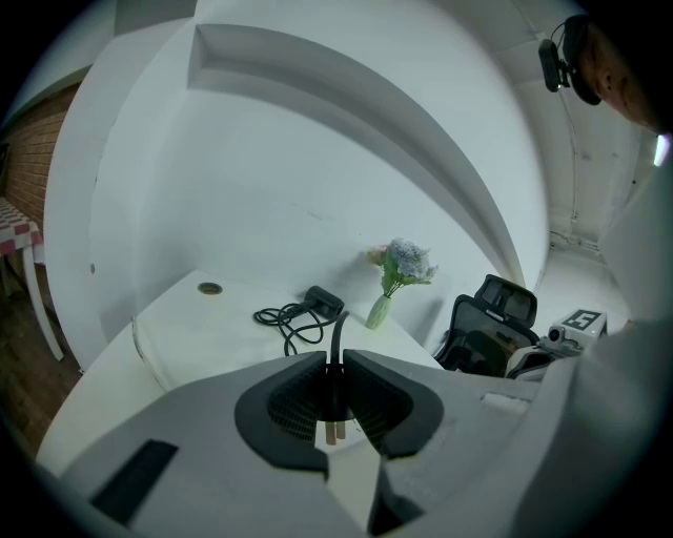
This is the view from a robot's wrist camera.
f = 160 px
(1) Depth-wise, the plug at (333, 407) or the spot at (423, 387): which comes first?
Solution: That's the spot at (423, 387).
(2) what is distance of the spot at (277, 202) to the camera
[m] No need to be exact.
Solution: The camera is 0.45m from the spot at (277, 202).
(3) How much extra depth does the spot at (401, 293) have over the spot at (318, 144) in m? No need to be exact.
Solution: Around 0.30m, I think.
